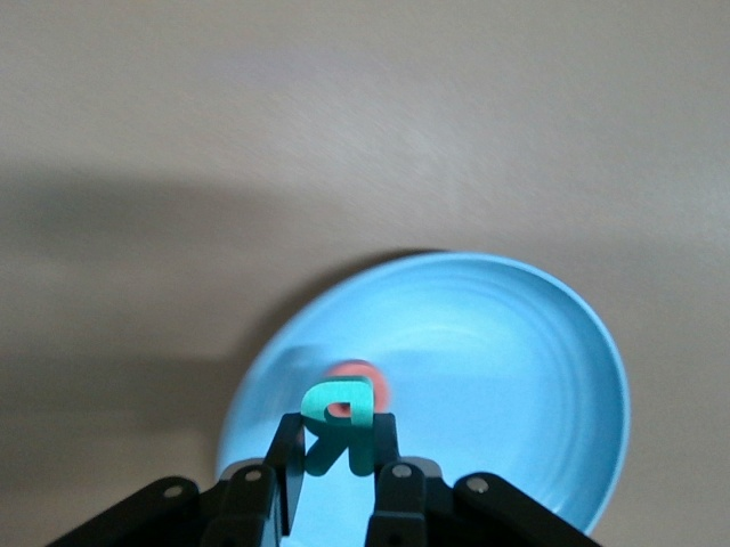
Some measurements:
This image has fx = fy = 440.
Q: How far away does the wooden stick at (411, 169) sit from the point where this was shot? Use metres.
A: I don't see a wooden stick.
Q: How far off is the surface at (354, 381) from the blue plate at (546, 376)? Use metres.
A: The actual distance between the blue plate at (546, 376) and the surface at (354, 381) is close to 0.127 meters.
